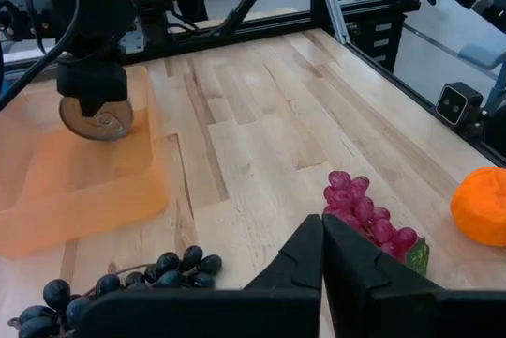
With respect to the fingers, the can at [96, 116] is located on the left.
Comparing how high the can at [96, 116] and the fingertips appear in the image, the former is higher.
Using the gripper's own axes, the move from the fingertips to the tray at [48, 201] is 0.234 meters left, 0.062 meters down and 0.149 meters forward.
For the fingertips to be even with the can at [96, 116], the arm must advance 0.313 meters.
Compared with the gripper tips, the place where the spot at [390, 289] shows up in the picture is lower.
